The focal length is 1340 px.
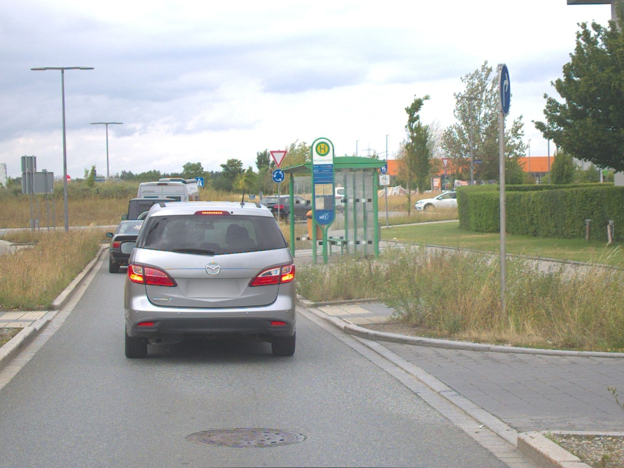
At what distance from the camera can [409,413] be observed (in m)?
9.99

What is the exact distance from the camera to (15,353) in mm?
13187

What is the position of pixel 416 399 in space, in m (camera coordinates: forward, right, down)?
(10.70, 0.84, 1.32)

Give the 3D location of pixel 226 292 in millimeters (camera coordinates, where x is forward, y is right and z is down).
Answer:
(12837, -823, 559)

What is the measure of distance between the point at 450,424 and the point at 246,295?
3.82 m

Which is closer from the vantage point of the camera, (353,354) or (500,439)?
(500,439)

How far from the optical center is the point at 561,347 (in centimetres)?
1405

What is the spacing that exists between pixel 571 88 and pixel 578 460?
2624cm

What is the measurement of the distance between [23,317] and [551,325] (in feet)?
25.9

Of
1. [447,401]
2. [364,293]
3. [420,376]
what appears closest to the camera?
[447,401]

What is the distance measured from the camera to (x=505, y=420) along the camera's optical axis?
9.62 metres

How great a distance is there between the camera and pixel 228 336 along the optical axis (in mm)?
12721

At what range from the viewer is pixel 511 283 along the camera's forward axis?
15.9 metres

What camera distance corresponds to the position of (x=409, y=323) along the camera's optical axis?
54.5 ft

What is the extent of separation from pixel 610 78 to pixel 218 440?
24754 millimetres

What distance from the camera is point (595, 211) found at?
3628cm

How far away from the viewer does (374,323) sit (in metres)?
16.9

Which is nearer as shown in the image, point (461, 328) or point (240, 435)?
point (240, 435)

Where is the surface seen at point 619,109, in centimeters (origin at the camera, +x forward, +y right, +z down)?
(3209, 737, -297)

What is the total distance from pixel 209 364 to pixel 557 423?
15.5 ft

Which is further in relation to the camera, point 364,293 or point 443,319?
point 364,293

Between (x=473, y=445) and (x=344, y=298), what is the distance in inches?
487

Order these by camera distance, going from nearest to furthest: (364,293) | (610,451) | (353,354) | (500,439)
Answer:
(610,451), (500,439), (353,354), (364,293)
